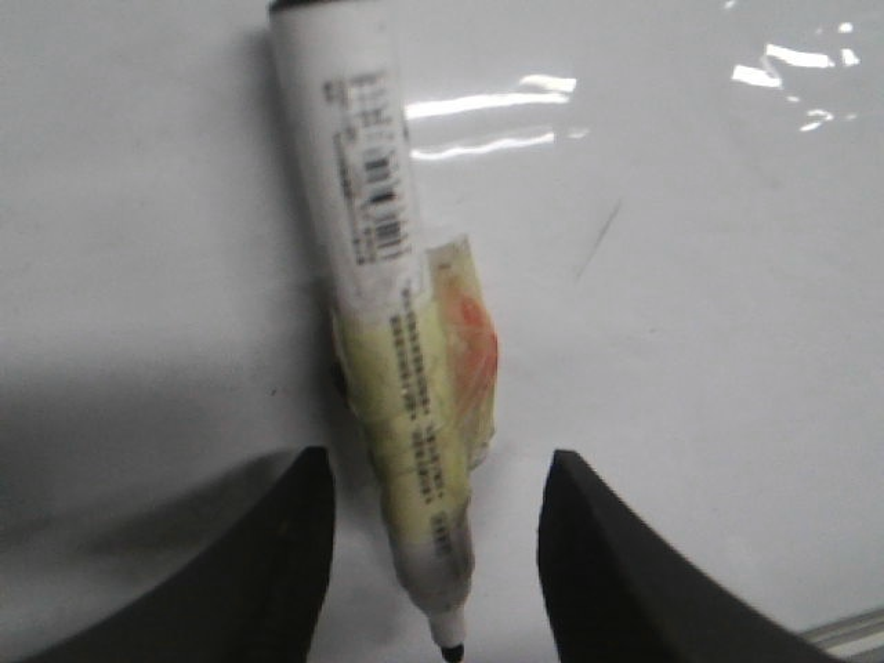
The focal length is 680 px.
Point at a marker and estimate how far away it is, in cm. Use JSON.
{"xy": [333, 44], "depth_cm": 8.5}
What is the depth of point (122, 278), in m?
0.116
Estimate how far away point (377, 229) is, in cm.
9.5
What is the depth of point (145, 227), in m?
0.114
